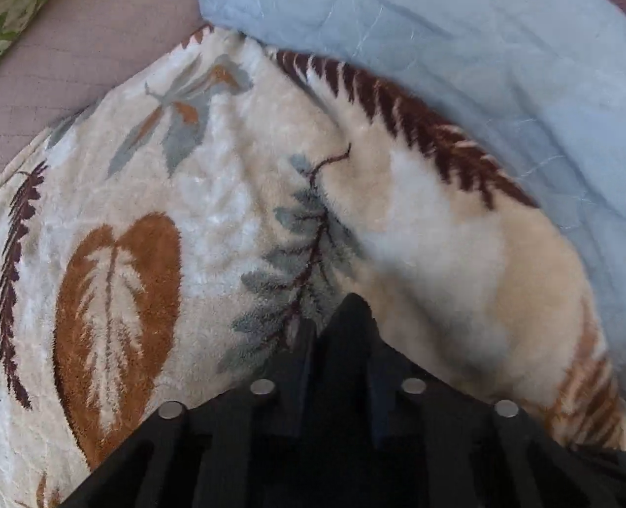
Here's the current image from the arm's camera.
The leaf blanket at column 142, row 238 sits 17.3 centimetres from the camera.
The z-distance from the camera to the light blue quilt at column 487, row 64 is 11.9 centimetres.
The point at column 311, row 155 appears at a camera distance of 16.8 centimetres.
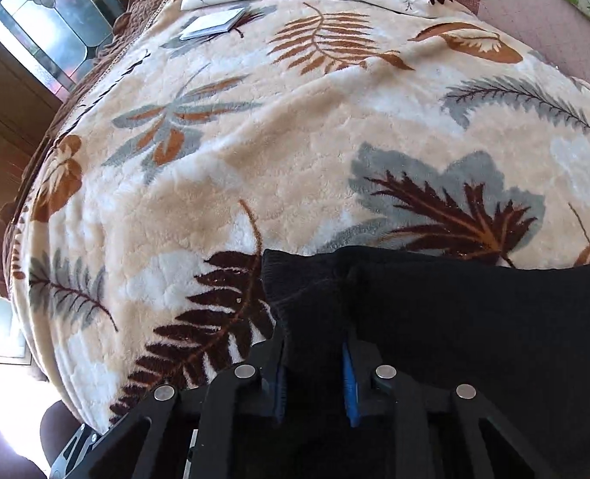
The leaf-patterned blanket at column 271, row 148 sits 17.8 centimetres from the camera.
The z-distance from the camera to the point at column 425, row 282 is 12.1 centimetres.
The black pants at column 487, row 334 appears at a camera distance of 10.8 centimetres.
